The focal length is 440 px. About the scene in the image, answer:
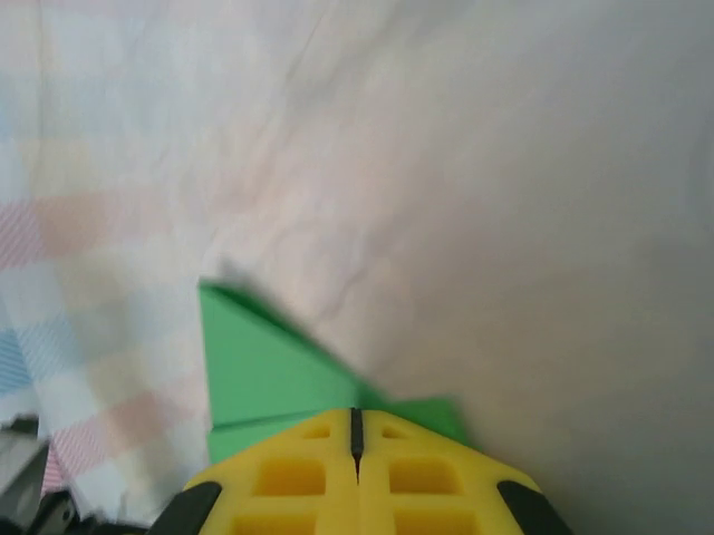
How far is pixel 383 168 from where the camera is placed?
2.90 inches

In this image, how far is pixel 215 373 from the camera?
0.125 metres

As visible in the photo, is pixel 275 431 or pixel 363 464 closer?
pixel 363 464

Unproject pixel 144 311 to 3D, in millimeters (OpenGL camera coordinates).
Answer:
(-86, -18, -180)

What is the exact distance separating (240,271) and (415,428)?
0.062 m

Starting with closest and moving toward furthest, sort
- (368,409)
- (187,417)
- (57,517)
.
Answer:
1. (368,409)
2. (187,417)
3. (57,517)

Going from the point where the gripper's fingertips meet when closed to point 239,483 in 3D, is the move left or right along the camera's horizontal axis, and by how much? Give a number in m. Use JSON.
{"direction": "left", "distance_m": 0.018}

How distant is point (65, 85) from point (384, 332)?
0.172 m

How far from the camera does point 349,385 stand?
92 millimetres

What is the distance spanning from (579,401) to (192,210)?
108 millimetres

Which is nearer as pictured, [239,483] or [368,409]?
[239,483]

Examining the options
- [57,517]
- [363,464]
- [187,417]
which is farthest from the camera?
[57,517]

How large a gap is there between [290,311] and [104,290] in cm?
15.3

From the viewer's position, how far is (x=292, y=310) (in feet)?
0.343

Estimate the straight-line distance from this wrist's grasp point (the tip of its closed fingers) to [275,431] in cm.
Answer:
2.9

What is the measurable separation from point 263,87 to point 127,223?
0.341 ft

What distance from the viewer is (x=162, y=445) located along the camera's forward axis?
0.219 m

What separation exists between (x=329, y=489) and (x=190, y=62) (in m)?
0.099

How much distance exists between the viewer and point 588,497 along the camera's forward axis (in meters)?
0.064

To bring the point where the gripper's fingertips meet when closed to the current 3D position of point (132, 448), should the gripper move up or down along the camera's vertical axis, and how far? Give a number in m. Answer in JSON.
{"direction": "down", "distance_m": 0.076}

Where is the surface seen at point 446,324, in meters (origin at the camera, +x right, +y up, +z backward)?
(0.016, -0.009, -0.074)

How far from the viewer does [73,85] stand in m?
0.167

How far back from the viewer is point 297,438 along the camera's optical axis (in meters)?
0.077

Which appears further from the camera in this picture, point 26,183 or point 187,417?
point 26,183

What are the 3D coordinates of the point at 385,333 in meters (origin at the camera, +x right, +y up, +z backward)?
(0.006, -0.012, -0.085)

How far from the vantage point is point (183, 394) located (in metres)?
0.175

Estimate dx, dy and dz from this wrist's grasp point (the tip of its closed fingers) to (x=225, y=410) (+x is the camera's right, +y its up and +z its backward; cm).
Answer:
(-3.8, -0.6, -3.5)
